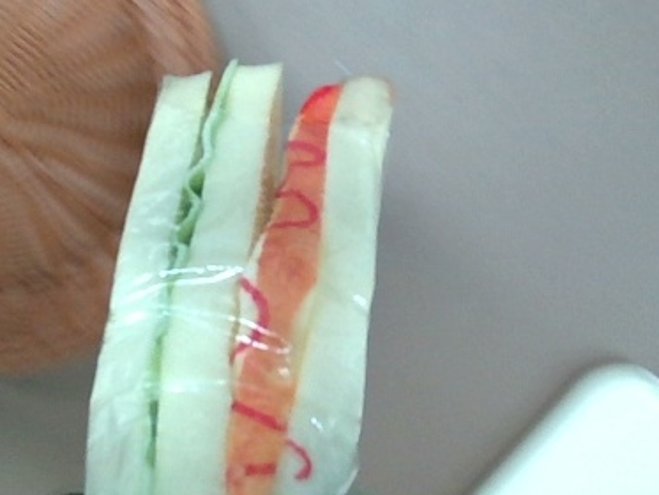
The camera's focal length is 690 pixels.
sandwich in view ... yes
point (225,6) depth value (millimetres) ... 377
